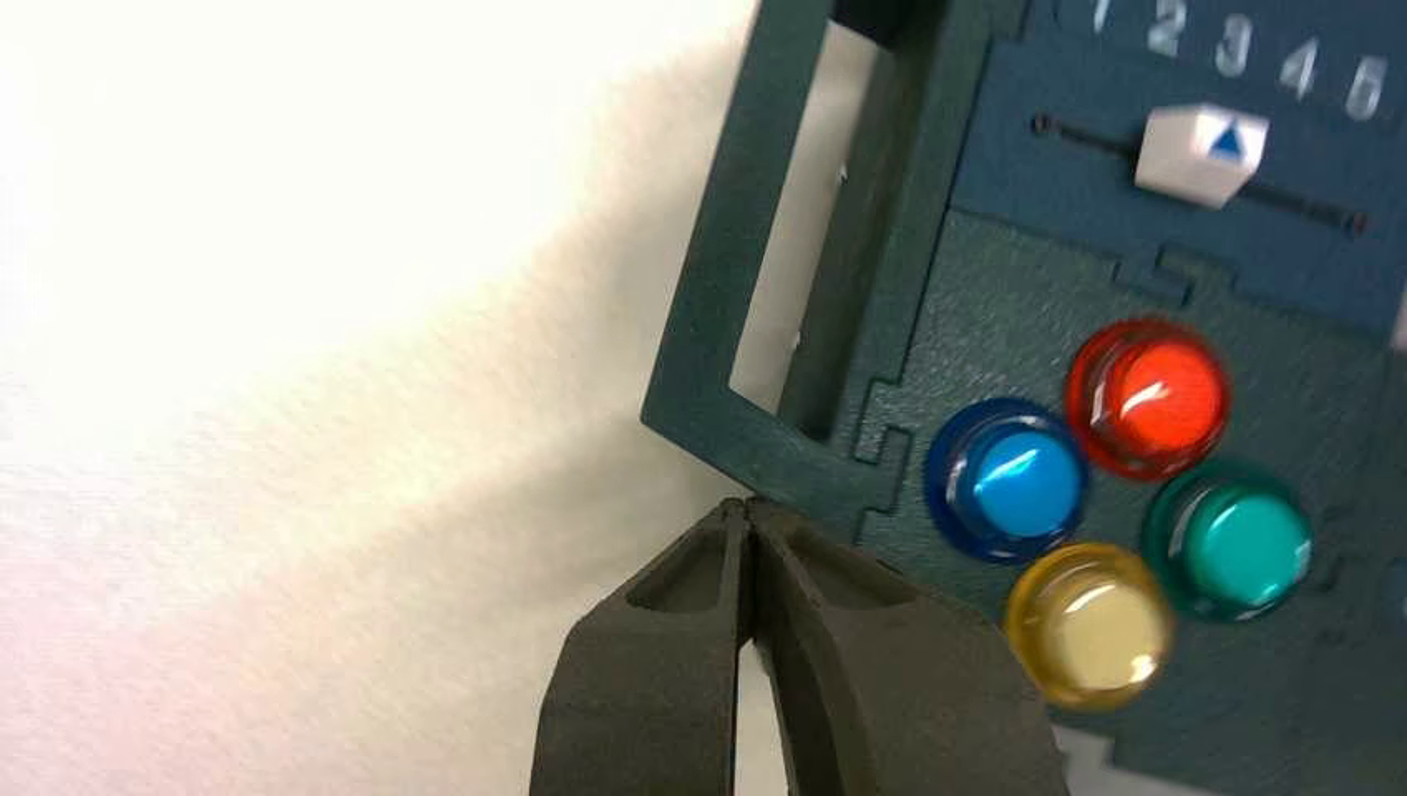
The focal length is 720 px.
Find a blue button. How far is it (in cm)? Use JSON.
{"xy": [1027, 468], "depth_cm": 15.8}
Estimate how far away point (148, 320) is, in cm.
21.6
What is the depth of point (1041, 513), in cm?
15.8
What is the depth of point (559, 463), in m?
0.225
